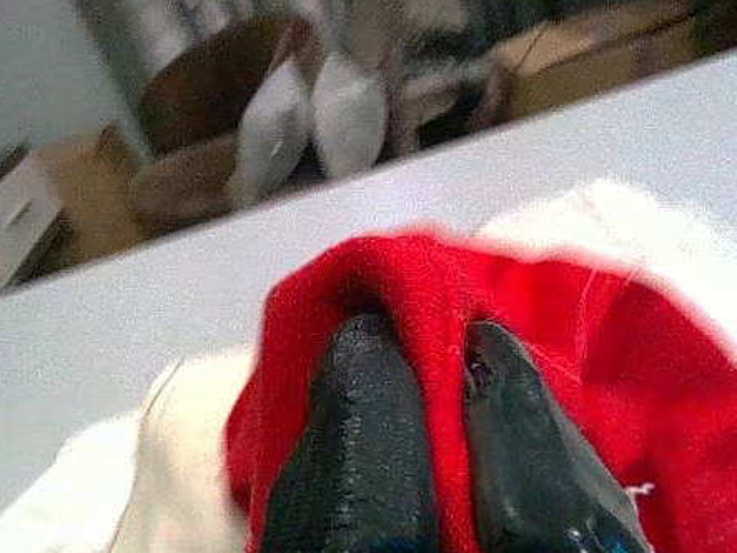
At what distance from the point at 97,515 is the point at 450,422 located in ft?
1.297

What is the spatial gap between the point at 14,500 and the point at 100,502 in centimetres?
9.4

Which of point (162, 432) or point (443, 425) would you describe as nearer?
point (443, 425)

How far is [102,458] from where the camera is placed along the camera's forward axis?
43.9 cm

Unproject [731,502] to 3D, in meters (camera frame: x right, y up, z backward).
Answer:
(0.106, -0.066, -0.193)

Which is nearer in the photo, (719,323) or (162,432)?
(719,323)

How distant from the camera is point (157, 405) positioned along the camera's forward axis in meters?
0.432

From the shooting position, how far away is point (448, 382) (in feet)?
0.230

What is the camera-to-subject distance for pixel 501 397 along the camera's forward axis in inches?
2.67

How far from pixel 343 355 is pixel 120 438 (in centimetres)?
42.8

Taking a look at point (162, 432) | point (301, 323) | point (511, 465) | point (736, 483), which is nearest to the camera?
point (511, 465)

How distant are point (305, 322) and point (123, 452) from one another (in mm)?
394

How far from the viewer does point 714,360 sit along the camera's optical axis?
0.696 ft

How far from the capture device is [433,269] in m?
0.081

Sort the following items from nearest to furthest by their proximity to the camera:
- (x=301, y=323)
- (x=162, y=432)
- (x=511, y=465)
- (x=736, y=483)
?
(x=511, y=465)
(x=301, y=323)
(x=736, y=483)
(x=162, y=432)

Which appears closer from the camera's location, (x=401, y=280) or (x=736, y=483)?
(x=401, y=280)

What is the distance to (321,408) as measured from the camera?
0.066 m

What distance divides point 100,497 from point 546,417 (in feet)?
1.343

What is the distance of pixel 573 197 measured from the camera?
0.432 metres

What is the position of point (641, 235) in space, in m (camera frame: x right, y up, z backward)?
(0.155, 0.023, -0.381)

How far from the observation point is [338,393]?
6.7 cm

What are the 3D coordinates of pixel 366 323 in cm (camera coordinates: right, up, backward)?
(0.0, -0.6, -8.0)

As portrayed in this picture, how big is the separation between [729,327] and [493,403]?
21.2 centimetres
